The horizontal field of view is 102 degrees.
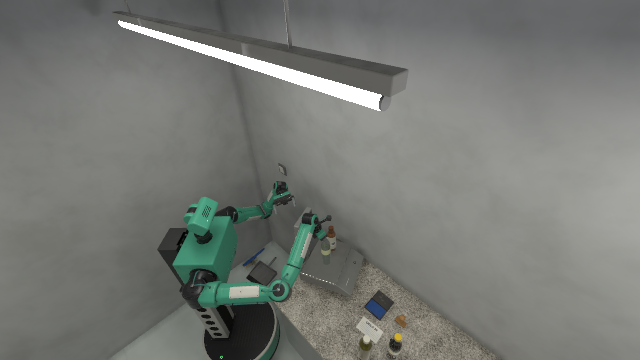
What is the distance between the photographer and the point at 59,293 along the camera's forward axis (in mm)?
1666

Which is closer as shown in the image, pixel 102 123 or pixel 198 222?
pixel 198 222

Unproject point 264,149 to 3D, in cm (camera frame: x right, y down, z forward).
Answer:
(-44.9, -24.7, 210.1)

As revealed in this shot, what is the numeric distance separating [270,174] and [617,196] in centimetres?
197.3

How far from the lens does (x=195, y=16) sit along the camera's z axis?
61.01 inches

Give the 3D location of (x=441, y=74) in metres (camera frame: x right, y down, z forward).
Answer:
(0.411, -0.357, 0.879)

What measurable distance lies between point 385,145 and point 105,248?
1.933 metres

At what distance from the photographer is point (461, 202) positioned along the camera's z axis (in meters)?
1.049

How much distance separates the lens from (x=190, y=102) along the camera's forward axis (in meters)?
1.737

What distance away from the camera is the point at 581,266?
845 mm

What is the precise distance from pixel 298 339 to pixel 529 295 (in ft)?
4.426

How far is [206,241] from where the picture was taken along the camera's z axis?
4.417ft

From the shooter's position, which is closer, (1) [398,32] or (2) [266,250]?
(1) [398,32]

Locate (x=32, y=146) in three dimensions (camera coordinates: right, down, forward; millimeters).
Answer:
(-1432, -167, 1294)

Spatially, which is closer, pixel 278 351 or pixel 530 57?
pixel 530 57

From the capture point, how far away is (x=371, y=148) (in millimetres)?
1263

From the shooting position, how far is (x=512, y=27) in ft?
2.285

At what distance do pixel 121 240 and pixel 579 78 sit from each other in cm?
242.6

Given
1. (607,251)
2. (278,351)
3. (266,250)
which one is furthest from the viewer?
(266,250)

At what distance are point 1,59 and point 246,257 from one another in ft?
7.438

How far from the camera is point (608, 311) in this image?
84.9 centimetres

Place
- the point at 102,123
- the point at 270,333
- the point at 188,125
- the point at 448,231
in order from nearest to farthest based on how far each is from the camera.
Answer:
the point at 448,231 < the point at 102,123 < the point at 188,125 < the point at 270,333

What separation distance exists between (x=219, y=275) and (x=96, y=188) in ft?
3.188
